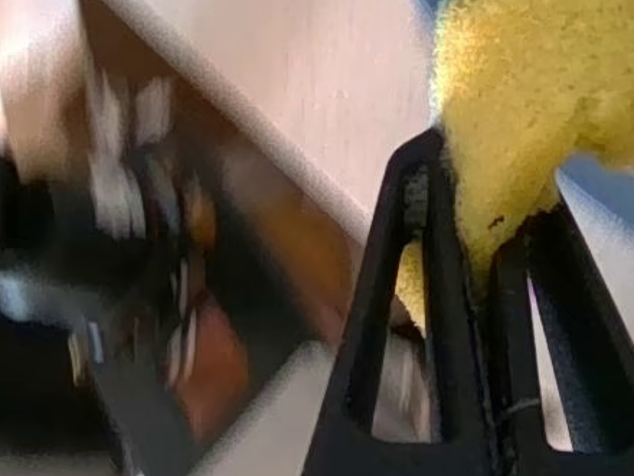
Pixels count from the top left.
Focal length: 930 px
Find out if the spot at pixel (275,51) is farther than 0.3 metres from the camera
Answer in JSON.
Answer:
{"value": true}
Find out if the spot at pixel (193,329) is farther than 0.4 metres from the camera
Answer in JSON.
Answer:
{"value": true}
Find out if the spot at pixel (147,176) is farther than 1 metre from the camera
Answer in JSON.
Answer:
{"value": false}
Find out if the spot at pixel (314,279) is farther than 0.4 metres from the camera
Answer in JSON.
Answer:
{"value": true}
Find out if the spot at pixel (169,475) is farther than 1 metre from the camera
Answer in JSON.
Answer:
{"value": false}
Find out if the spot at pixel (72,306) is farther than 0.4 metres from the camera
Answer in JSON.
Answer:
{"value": true}
